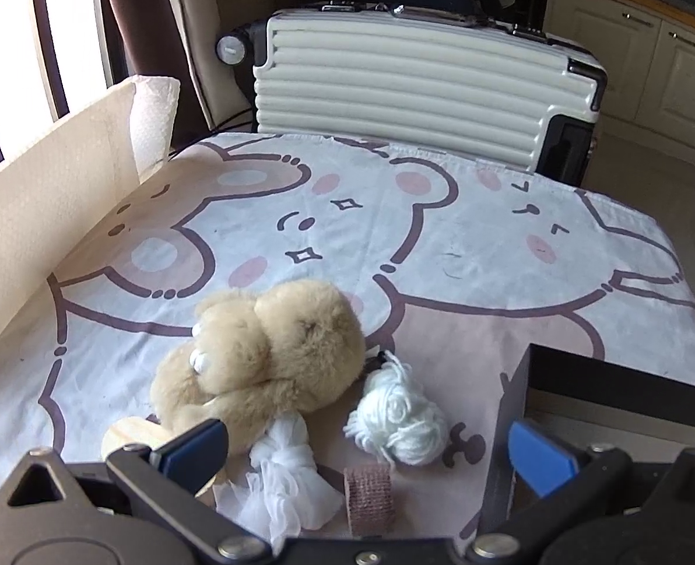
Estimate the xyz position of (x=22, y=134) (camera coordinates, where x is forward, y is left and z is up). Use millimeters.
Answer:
(467, 468, 221)

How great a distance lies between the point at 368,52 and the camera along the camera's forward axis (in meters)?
0.52

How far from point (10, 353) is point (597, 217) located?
2.301 feet

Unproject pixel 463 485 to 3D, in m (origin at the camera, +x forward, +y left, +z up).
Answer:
(0.255, -0.075, -0.133)

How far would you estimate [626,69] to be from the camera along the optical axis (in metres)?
1.03

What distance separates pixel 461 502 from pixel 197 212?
41.6 centimetres

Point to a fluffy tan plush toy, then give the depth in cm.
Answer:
(276, 359), 25.7 cm

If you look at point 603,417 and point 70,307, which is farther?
point 70,307

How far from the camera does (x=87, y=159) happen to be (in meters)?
0.44

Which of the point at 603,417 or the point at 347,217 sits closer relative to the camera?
the point at 603,417

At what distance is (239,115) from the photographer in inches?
26.82

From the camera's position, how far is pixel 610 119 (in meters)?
1.16

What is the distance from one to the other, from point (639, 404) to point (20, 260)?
59.6 cm

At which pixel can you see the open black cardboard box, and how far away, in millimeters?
(625, 389), 249 millimeters

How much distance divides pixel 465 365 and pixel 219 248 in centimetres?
27.0

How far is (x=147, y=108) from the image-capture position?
0.51m

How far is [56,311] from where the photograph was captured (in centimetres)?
38.3

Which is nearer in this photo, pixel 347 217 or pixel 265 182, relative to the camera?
pixel 347 217

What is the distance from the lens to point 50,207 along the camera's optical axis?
0.40 meters
